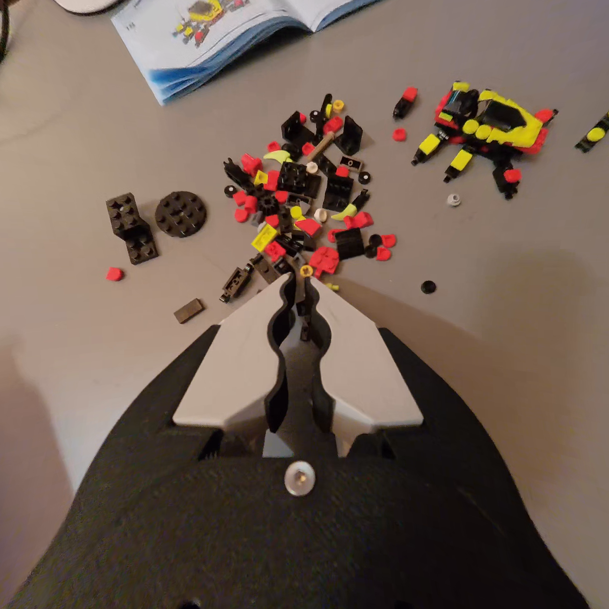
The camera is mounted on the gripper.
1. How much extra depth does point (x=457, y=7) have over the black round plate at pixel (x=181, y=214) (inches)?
1.3in
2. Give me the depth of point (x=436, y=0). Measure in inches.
7.9in
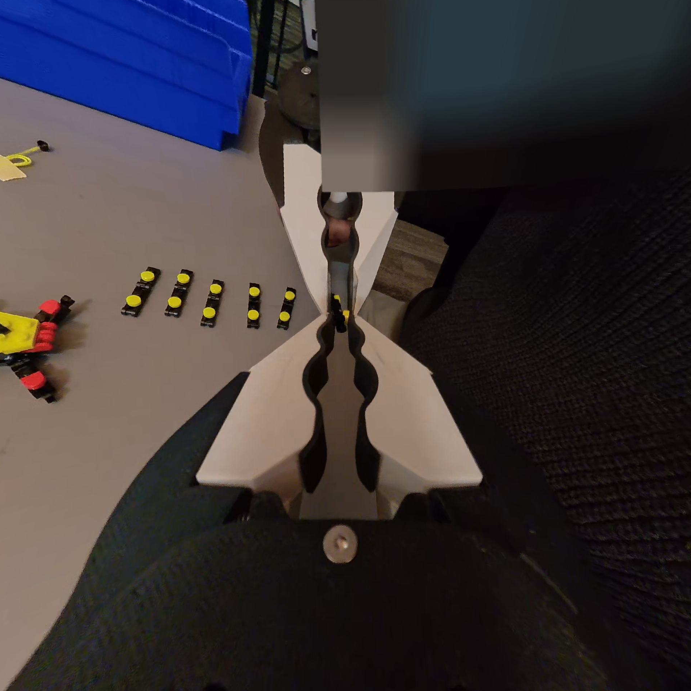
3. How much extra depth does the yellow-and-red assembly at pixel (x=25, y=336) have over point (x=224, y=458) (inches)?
3.1in
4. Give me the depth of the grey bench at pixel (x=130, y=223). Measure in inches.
9.3in
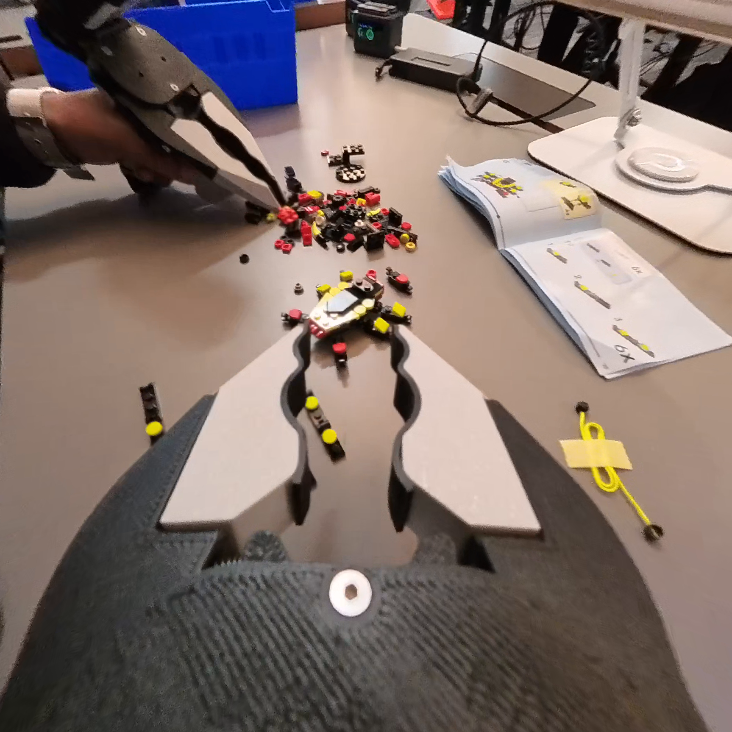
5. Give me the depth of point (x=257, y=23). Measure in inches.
14.7in
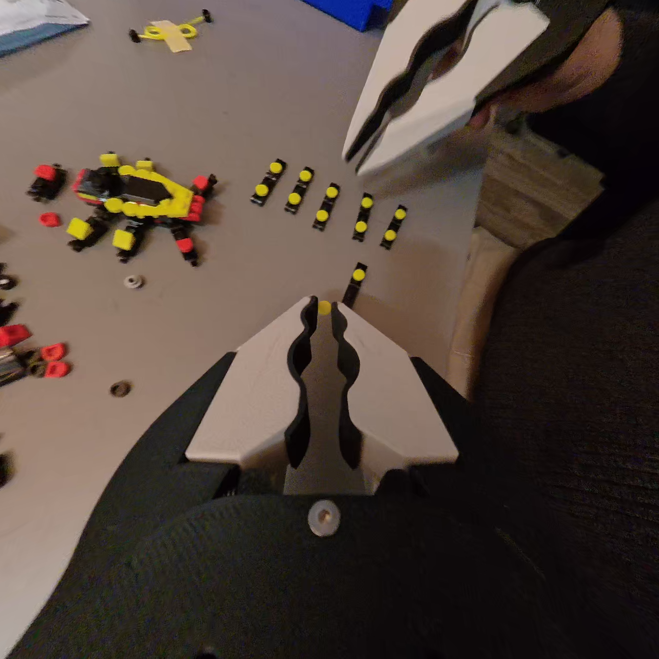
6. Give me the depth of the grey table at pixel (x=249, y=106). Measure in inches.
8.8in
